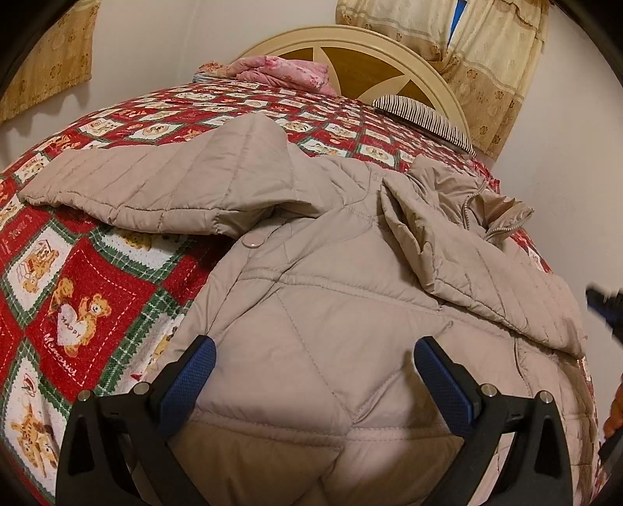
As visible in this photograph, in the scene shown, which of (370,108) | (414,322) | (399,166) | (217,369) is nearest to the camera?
(217,369)

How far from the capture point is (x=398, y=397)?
9.6cm

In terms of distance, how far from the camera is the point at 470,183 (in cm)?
26.4

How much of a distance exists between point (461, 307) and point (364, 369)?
9.3 cm

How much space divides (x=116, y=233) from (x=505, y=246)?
46.7 centimetres

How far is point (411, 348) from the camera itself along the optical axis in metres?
0.114

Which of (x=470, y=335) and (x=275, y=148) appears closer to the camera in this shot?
(x=470, y=335)

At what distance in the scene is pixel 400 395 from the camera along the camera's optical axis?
0.097m

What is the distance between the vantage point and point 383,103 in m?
0.912

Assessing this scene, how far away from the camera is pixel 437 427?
0.287 ft

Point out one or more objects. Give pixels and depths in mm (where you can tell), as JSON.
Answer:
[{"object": "bed", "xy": [409, 140]}, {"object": "beige quilted jacket", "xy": [319, 335], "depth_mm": 113}, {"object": "striped pillow", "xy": [425, 113], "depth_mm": 933}, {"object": "arched headboard", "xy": [362, 62], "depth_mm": 993}]

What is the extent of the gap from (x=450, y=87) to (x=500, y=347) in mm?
1589

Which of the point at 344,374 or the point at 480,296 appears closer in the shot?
the point at 344,374

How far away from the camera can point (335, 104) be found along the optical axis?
31.10 inches

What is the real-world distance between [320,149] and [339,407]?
350mm

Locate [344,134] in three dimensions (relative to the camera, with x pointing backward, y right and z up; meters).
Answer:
(-0.459, 0.067, 0.282)

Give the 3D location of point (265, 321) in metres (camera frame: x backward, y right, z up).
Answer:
(-0.113, -0.024, -0.028)

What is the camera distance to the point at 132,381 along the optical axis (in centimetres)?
8.5
